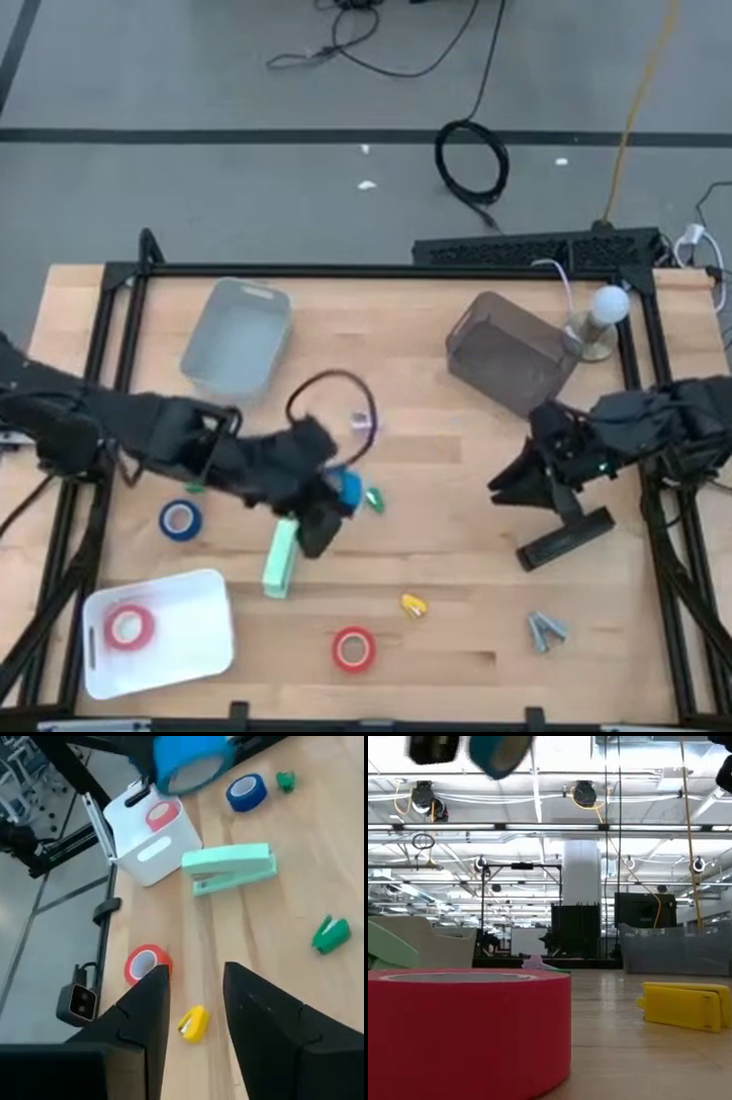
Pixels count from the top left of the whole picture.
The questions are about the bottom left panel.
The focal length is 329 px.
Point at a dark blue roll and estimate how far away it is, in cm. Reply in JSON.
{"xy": [248, 793], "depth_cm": 50.2}
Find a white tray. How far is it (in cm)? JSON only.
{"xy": [153, 849], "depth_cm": 49.5}
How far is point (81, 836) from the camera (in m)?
0.796
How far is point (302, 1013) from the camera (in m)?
0.069
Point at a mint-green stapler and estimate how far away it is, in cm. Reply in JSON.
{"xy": [232, 869], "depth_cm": 41.9}
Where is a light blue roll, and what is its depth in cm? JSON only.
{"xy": [189, 763], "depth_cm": 21.4}
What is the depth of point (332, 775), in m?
0.460
